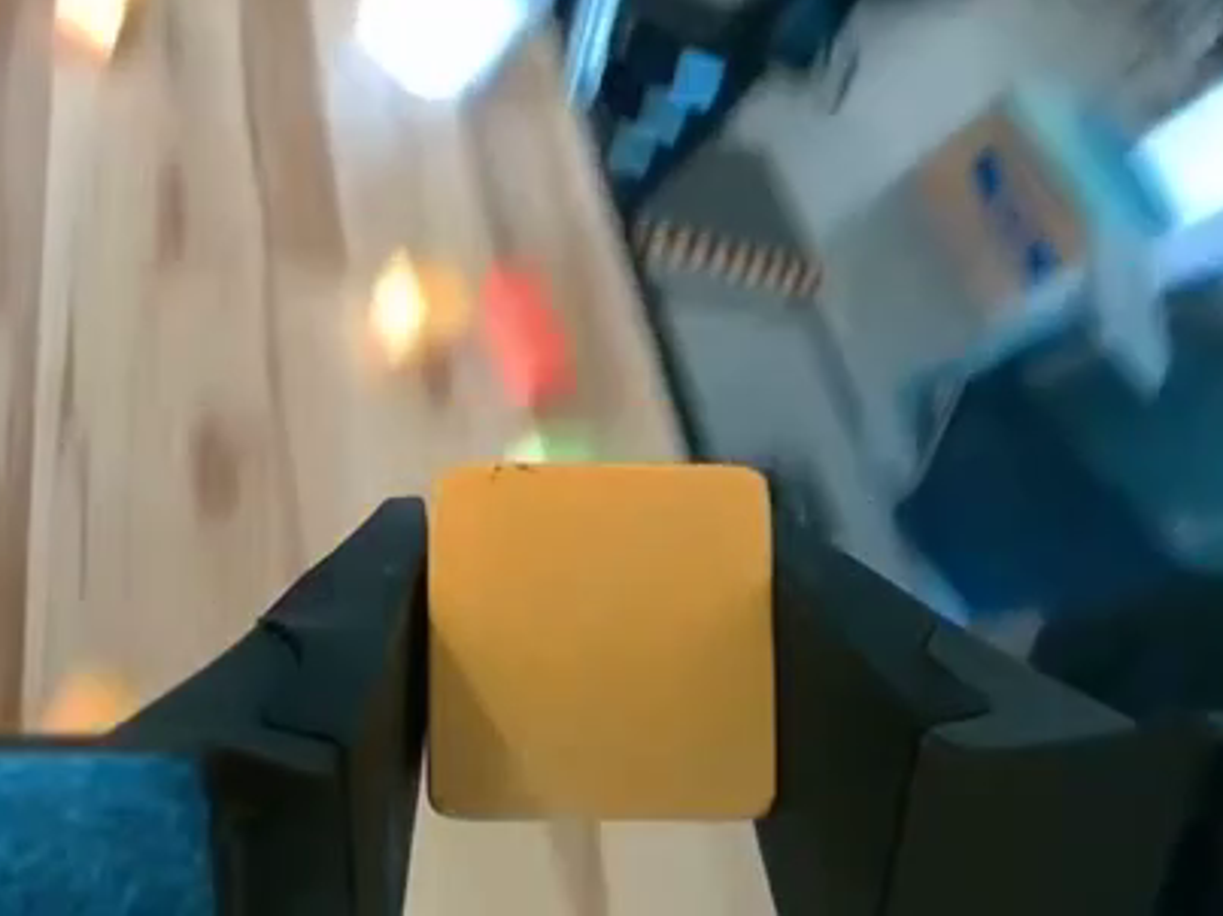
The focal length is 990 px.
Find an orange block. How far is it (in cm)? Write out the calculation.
Position in the image: (596, 565)
Edges: (602, 468), (602, 817)
Span in the image = 817 - 468 = 349 px
Physical span ≈ 3.0 cm
Depth = focal length × physical span / span in the image = 990 × 3.0 / 349 = 8.5 cm
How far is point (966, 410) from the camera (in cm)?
149.9
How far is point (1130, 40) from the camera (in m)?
3.533
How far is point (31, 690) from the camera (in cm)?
30.1
